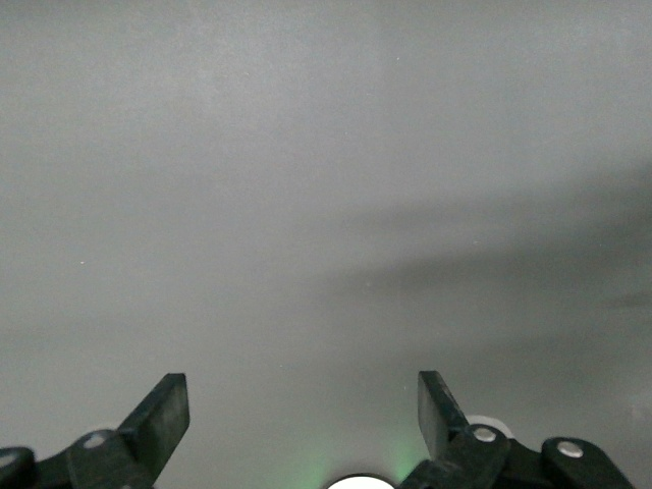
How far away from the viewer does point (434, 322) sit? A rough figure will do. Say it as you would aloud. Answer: Fifty-seven centimetres
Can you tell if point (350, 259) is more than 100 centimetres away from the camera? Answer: No
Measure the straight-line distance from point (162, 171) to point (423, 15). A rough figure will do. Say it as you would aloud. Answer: Thirty-seven centimetres
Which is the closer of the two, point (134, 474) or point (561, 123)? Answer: Point (134, 474)
